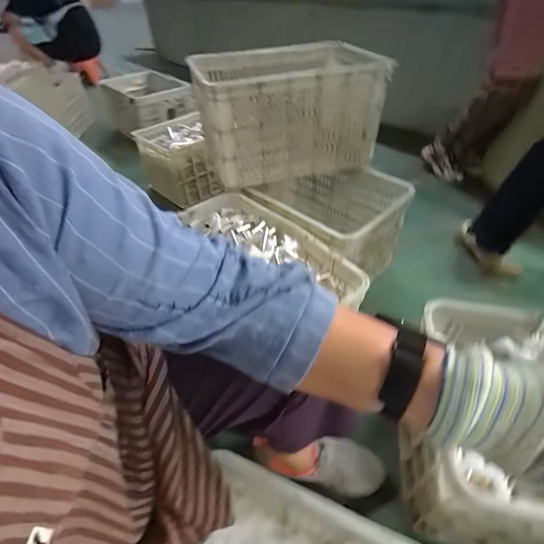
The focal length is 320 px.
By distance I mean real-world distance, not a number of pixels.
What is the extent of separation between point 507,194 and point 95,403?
1219 mm

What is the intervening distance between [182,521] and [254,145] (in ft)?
2.88

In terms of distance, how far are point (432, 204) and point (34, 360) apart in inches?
65.38

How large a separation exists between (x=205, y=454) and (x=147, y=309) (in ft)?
0.80

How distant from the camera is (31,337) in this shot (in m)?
0.22

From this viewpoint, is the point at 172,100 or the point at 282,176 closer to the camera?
the point at 282,176

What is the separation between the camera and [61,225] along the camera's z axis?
0.645 feet

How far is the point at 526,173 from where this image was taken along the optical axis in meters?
0.95

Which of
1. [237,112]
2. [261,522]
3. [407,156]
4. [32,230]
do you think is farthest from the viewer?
[407,156]

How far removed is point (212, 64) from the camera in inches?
38.94

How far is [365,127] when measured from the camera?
0.97 meters

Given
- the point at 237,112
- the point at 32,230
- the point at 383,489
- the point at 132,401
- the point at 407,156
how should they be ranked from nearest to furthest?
1. the point at 32,230
2. the point at 132,401
3. the point at 383,489
4. the point at 237,112
5. the point at 407,156

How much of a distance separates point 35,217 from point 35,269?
1.25 inches

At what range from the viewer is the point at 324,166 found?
105.5 cm

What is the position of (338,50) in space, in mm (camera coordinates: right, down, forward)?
(210, -692, 1018)

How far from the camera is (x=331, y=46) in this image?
103.8cm

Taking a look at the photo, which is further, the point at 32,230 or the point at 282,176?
the point at 282,176

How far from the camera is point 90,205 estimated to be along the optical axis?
0.21m

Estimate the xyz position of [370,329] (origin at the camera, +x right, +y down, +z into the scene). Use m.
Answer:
(0.086, 0.050, 0.285)

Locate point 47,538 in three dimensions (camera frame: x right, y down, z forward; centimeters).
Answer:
(-15.6, 18.5, 22.6)

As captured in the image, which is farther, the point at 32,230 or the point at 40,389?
the point at 40,389

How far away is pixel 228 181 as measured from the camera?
0.95 m

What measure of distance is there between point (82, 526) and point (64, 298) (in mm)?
252
